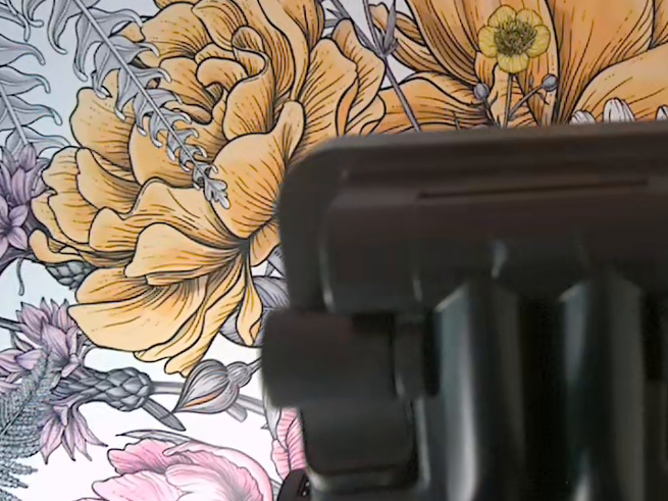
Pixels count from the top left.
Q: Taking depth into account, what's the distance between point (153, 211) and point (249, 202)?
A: 87 millimetres
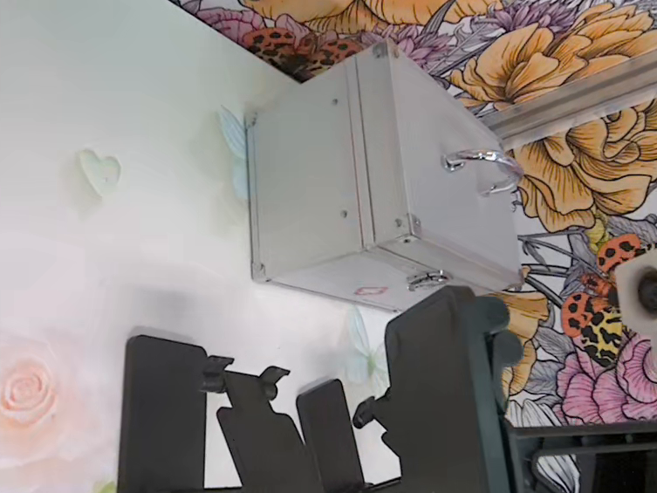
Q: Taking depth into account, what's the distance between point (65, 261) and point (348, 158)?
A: 231 millimetres
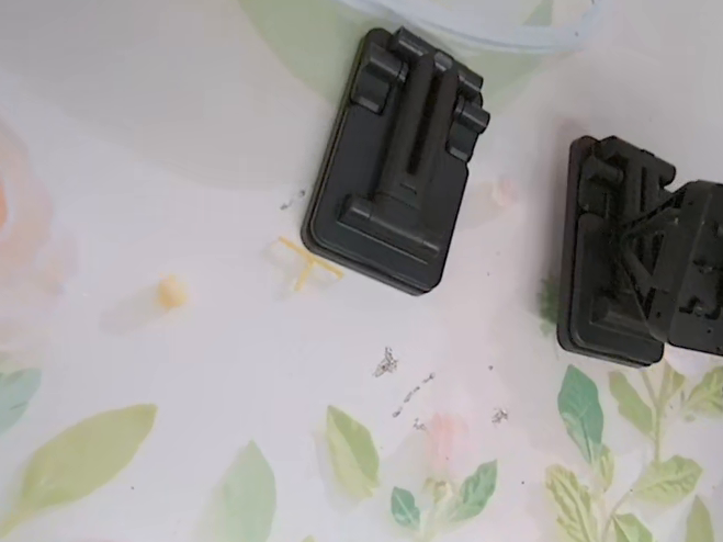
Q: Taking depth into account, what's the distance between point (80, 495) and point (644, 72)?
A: 385 millimetres
